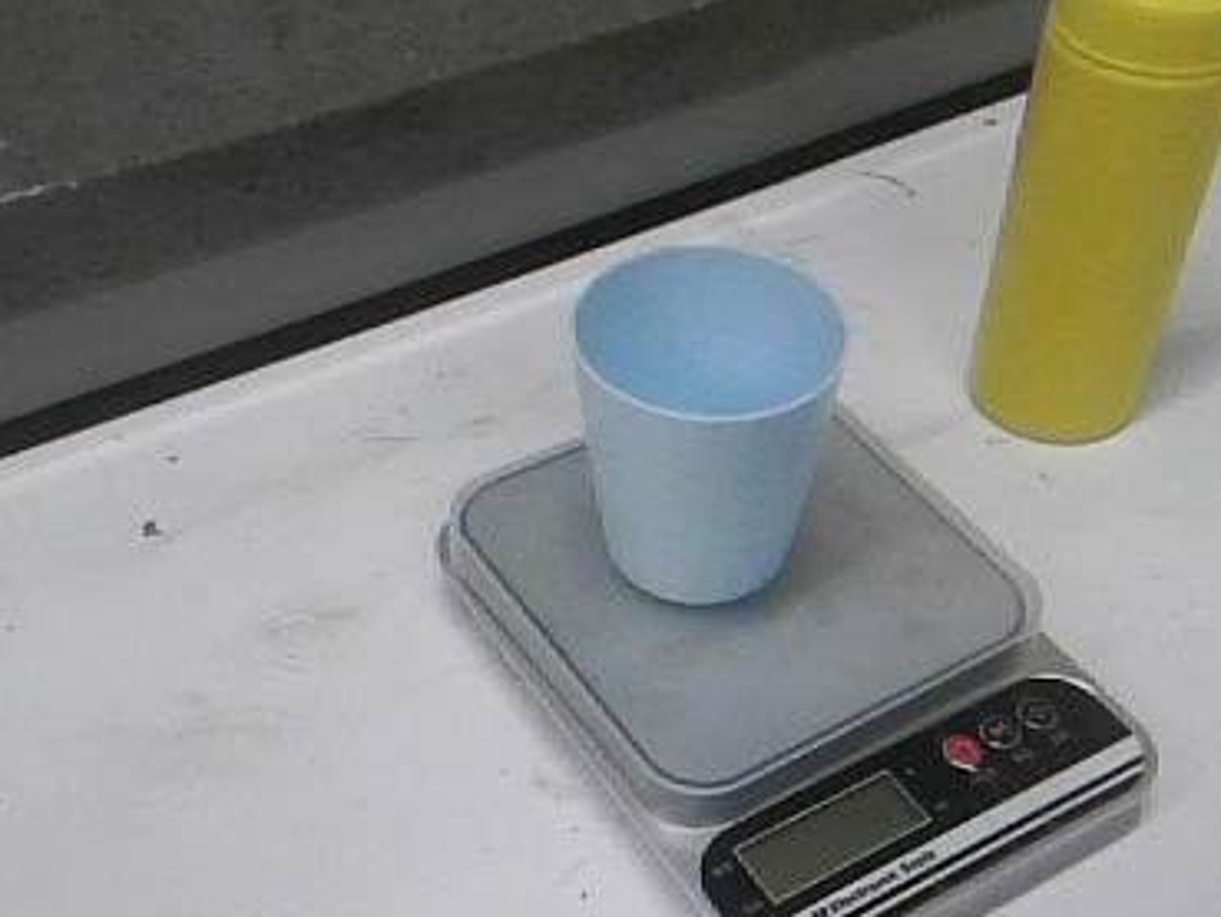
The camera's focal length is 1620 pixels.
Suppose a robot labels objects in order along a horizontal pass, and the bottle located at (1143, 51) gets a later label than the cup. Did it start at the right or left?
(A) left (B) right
A
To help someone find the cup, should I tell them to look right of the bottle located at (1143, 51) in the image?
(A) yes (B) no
B
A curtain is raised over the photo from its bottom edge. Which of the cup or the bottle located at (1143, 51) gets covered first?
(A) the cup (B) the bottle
A
